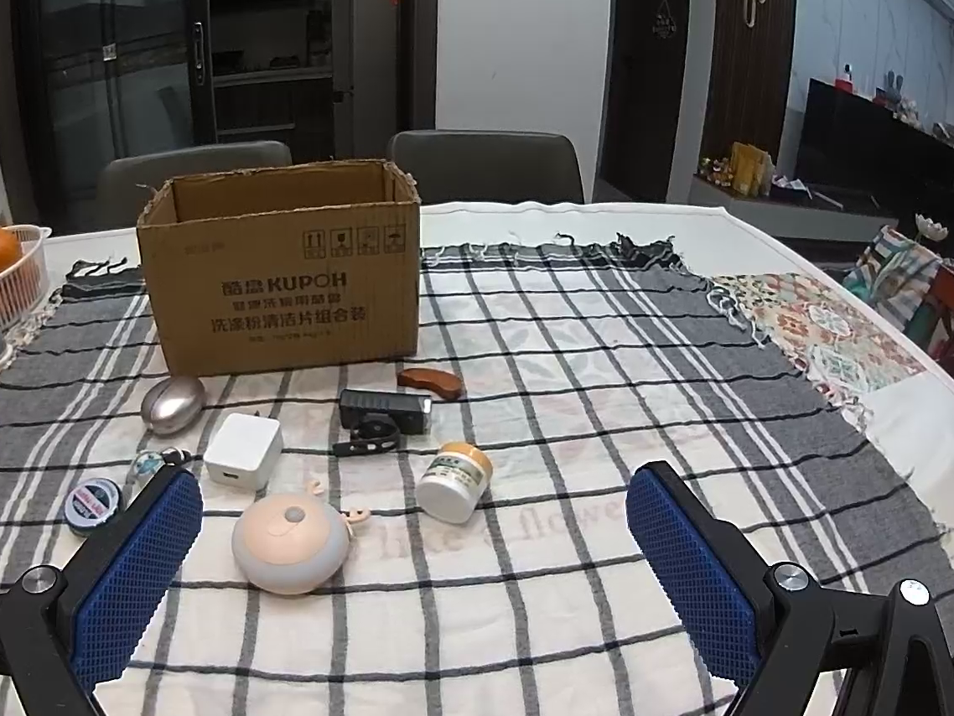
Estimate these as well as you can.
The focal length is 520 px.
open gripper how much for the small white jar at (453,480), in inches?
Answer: I'd put it at 1.5 in.
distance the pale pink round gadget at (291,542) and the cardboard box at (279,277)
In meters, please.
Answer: Estimated: 0.213 m.
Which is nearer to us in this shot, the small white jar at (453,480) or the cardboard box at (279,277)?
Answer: It looks like the small white jar is nearer.
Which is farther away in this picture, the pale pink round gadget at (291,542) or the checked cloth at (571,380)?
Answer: The checked cloth, I'd say.
